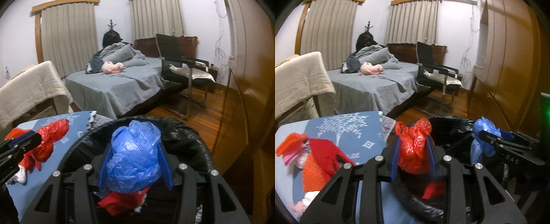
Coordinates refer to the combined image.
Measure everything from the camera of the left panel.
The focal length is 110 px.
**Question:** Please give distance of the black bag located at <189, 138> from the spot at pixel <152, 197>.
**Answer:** approximately 18.6 cm

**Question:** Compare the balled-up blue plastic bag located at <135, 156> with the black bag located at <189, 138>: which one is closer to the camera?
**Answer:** the balled-up blue plastic bag

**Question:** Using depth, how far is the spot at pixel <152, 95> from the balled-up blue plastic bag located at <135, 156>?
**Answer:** approximately 115.4 cm

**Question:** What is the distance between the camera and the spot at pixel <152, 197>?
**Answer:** approximately 23.3 cm

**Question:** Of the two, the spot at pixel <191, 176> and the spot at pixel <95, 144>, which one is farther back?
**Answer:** the spot at pixel <95, 144>

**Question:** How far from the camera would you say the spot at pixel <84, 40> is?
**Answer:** approximately 215.3 cm

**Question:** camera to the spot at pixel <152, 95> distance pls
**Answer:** approximately 121.5 cm

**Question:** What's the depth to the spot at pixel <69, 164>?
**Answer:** approximately 20.9 cm

